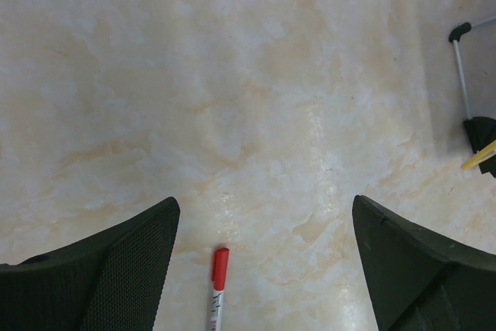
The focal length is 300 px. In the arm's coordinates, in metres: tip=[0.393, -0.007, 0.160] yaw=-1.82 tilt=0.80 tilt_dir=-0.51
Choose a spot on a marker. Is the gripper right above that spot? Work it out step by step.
Marker: pixel (221, 254)
Where the gripper would land: (228, 169)
Gap right in the picture ≈ -0.008 m
Gap up in the picture ≈ -0.082 m
Picture right, in the arm's axes = (cos(yaw), sin(yaw)) = (cos(-1.82), sin(-1.82)) = (-0.247, -0.969)
Picture up, in the arm's axes = (-sin(yaw), cos(yaw)) = (0.969, -0.247)
Move = gap right × picture right + gap up × picture up = -0.008 × (-0.247, -0.969) + (-0.082) × (0.969, -0.247) = (-0.077, 0.028) m
Goal = tip + move = (0.393, -0.007) + (-0.077, 0.028) = (0.316, 0.021) m
Distance to move = √((-0.077)² + 0.028²) = 0.082 m
Lined up (within 0.02 m)? 0.082 ≥ 0.02, so no
